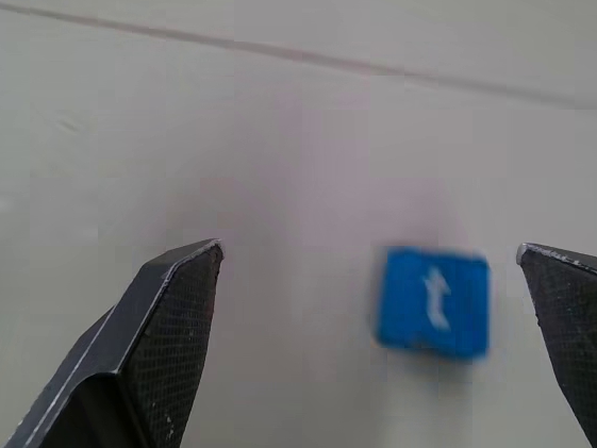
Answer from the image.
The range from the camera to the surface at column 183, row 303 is 3 inches.
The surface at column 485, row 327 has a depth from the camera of 5 inches.
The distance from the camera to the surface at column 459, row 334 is 4 inches.
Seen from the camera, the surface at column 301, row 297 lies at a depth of 5 inches.
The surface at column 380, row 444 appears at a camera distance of 4 inches.
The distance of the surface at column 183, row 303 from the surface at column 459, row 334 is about 3 inches.
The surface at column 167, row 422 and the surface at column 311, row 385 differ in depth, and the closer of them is the surface at column 167, row 422.
